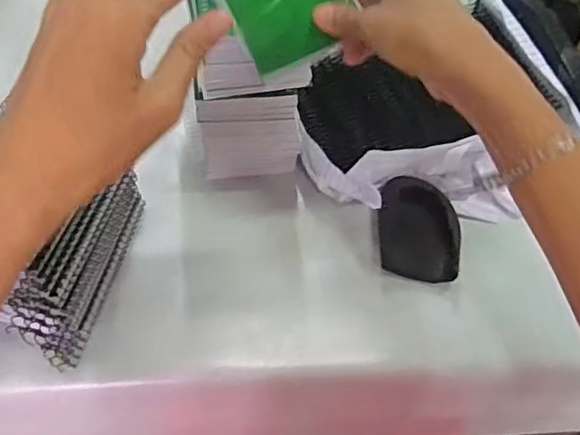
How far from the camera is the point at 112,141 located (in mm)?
247

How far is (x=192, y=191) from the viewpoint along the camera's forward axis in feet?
1.69

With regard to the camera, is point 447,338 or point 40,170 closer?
point 40,170

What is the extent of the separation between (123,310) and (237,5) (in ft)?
0.79

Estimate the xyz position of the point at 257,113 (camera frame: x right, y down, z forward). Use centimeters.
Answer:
(-2.7, -8.7, 47.2)

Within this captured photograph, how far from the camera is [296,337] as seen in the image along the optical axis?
1.482 ft

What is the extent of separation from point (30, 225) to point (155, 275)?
0.746ft

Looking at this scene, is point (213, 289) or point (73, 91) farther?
point (213, 289)

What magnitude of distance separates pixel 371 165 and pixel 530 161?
181 mm

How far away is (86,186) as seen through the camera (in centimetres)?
24.7

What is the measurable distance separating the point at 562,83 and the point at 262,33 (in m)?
0.31

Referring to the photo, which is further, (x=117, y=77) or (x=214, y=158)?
(x=214, y=158)

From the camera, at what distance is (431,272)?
467mm

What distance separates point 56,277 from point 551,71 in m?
0.47

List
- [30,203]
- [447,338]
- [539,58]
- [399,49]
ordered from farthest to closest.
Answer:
[539,58] → [447,338] → [399,49] → [30,203]

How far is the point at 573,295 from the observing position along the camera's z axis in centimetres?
32.7

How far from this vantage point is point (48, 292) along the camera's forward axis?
365mm

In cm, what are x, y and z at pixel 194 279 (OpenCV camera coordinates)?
(-7.7, 4.8, 46.3)

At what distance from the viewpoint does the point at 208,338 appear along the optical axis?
0.44m

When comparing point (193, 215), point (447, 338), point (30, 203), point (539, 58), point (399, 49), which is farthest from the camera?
point (539, 58)

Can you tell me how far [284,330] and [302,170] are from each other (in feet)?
0.48

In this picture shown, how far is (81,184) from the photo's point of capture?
0.803 ft

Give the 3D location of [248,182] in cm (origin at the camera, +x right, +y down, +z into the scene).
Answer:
(-4.0, -3.3, 53.0)
